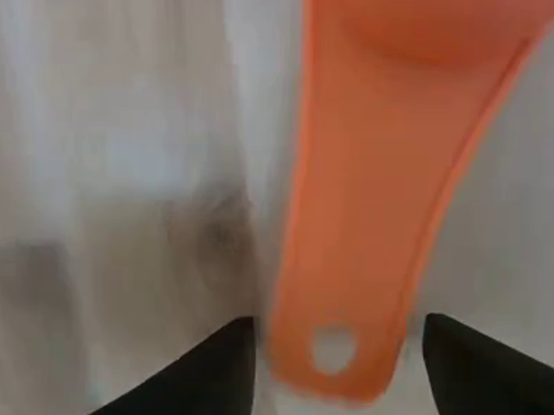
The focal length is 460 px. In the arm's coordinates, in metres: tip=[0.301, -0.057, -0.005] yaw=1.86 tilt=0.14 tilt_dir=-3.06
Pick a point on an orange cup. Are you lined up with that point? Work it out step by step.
Orange cup: at (362, 266)
Where the gripper would land: (337, 331)
Error right in the picture ≈ 0.006 m
Error up in the picture ≈ 0.017 m
Picture right, in the arm's axes = (cos(yaw), sin(yaw)) = (cos(1.86), sin(1.86)) = (-0.285, 0.958)
Picture up, in the arm's axes = (-sin(yaw), cos(yaw)) = (-0.958, -0.285)
Move = error right × picture right + error up × picture up = 0.006 × (-0.285, 0.958) + 0.017 × (-0.958, -0.285) = (-0.018, 0.001) m
New position = tip + move = (0.301, -0.057) + (-0.018, 0.001) = (0.283, -0.056) m
Length of the move = √((-0.018)² + 0.001²) = 0.018 m
Lined up (within 0.02 m)? 0.018 < 0.02, so yes
